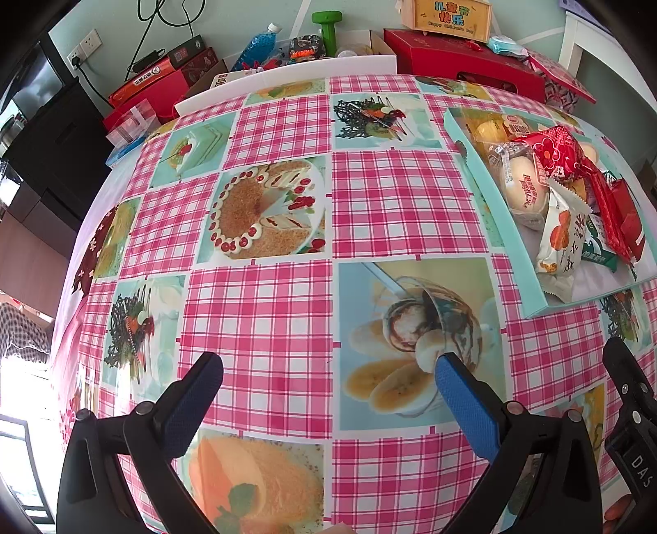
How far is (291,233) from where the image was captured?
19.8 centimetres

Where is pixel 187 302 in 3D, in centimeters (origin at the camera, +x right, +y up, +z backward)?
(-11.8, -1.7, -18.9)

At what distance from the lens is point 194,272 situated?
0.653ft

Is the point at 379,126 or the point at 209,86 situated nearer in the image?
the point at 379,126

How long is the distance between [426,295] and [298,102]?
0.289 m

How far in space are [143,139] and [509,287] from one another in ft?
2.218

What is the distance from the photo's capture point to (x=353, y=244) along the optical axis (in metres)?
0.187

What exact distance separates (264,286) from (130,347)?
0.155 metres

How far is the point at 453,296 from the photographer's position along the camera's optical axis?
0.524 ft

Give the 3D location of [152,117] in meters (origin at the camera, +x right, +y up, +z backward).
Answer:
(-0.426, 0.402, -0.404)

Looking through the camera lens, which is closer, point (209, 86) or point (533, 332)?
point (533, 332)

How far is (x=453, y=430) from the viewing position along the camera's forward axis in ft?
0.412

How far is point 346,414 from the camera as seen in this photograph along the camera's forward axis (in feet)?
0.464

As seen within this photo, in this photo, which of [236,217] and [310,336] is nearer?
[310,336]

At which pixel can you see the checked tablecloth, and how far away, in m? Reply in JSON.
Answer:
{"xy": [263, 321], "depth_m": 0.173}

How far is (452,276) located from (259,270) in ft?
0.473

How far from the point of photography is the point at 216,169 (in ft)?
0.824

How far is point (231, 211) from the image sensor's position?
0.713 feet
